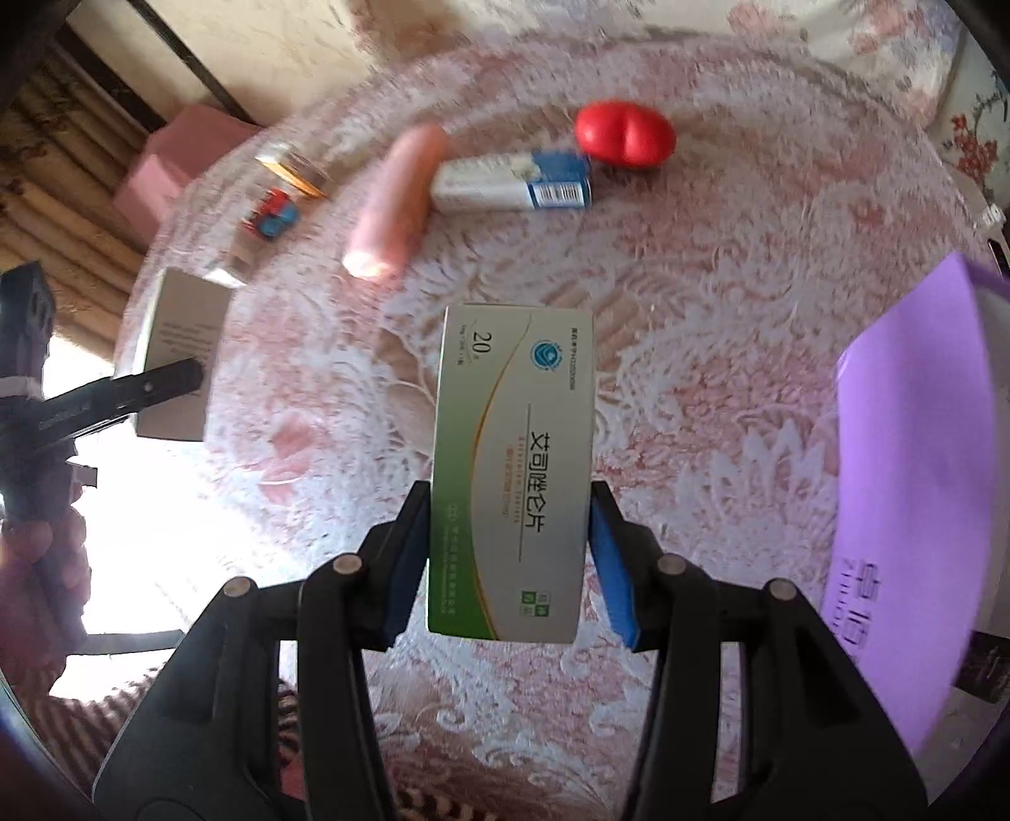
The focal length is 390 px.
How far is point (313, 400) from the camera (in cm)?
27.2
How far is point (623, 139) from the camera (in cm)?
21.4
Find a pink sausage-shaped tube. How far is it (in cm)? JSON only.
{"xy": [398, 203], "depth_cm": 25.8}
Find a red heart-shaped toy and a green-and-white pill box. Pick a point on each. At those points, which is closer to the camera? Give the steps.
Red heart-shaped toy: pixel (623, 141), depth ≈ 21.5 cm
Green-and-white pill box: pixel (512, 468), depth ≈ 11.0 cm
Depths: 11.0 < 21.5
Closer to the camera: green-and-white pill box
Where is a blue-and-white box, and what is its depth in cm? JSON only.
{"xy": [515, 184], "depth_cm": 24.2}
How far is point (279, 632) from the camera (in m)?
0.062
